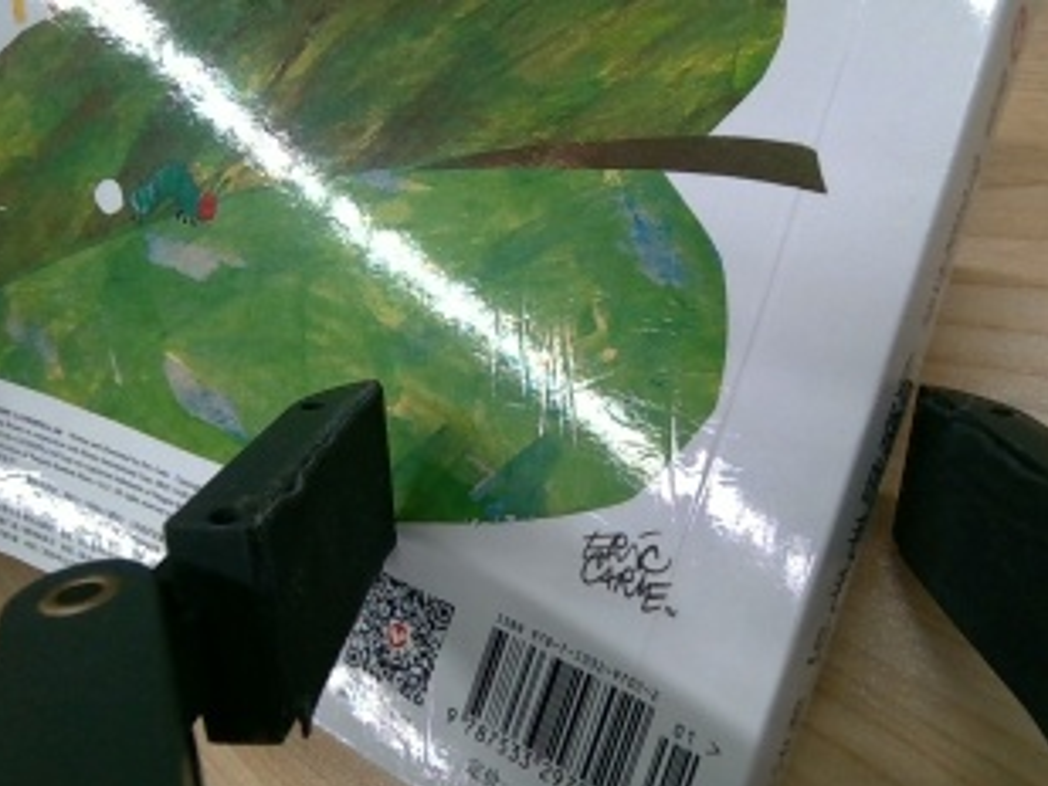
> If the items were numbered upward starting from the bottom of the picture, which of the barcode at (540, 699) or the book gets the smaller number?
the barcode
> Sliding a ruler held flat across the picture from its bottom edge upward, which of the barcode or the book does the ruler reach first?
the barcode
